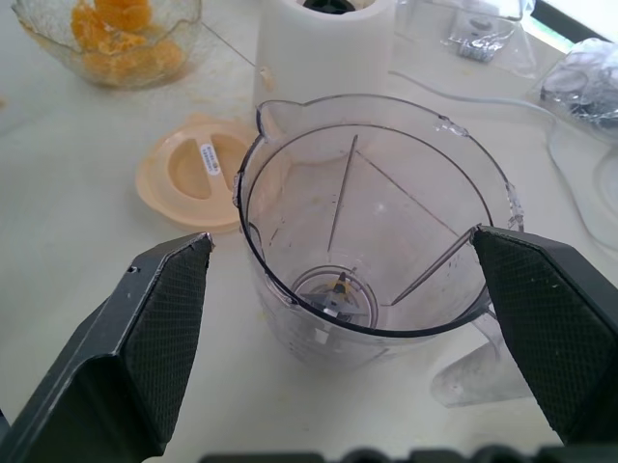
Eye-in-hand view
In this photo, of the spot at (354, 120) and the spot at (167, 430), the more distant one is the spot at (354, 120).
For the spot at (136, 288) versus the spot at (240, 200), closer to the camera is the spot at (136, 288).
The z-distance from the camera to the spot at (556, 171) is 424 mm.
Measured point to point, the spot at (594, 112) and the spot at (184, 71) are 500 mm apart.
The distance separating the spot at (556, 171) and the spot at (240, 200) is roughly 414 mm.
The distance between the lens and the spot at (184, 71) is 443 mm.
